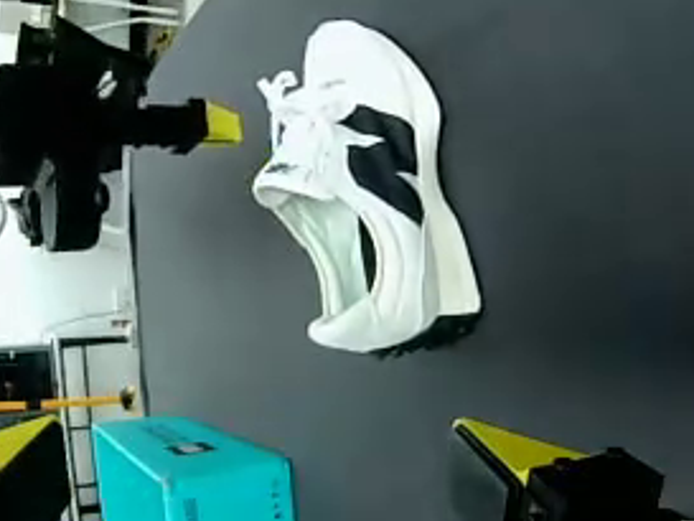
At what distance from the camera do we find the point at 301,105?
405mm

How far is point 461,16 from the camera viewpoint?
391 millimetres

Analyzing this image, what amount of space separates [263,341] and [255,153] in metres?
0.236

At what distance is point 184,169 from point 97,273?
8.683 ft

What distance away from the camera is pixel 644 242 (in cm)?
28.9

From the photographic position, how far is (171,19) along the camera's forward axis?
3.089 meters

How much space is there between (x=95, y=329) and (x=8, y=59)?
6.465 feet

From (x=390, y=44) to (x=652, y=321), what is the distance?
11.70 inches

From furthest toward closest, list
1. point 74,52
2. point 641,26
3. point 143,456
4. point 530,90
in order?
point 74,52
point 143,456
point 530,90
point 641,26

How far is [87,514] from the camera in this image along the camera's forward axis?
2893 mm

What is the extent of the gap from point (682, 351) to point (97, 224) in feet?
1.158

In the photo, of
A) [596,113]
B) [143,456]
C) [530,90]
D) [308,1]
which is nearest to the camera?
[596,113]

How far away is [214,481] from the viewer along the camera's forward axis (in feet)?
1.780

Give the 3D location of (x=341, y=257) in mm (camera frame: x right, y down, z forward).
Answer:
(-4, -2, 402)

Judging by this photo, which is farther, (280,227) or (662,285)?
(280,227)

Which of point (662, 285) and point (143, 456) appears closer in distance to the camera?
point (662, 285)

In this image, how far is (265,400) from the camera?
0.647m

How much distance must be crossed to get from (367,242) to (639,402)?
0.733ft

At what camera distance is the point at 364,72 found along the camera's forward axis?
0.413 meters

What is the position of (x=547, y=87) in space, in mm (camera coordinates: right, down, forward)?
(141, -114, 337)

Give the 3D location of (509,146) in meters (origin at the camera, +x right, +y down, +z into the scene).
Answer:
(0.118, -0.079, 0.367)

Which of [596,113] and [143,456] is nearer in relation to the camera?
[596,113]

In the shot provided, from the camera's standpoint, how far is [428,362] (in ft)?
1.427
